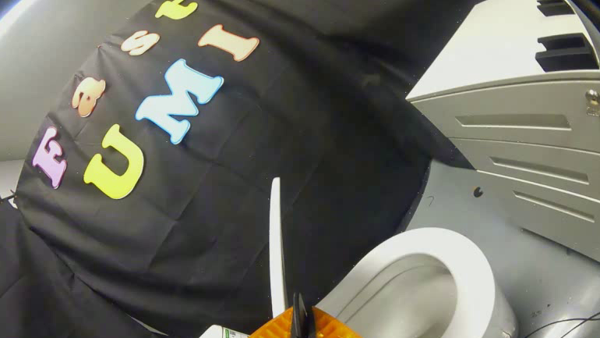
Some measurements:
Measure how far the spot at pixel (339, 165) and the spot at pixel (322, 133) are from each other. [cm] 17.8cm
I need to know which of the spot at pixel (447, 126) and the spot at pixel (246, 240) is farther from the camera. the spot at pixel (246, 240)
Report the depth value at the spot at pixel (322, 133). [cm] 112.1cm
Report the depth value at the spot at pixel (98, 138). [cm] 89.9cm
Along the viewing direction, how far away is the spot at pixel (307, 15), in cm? 94.8cm
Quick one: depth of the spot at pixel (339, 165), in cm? 111.5cm
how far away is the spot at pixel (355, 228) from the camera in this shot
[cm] 110.3cm
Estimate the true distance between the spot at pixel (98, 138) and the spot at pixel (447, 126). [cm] 128.8cm
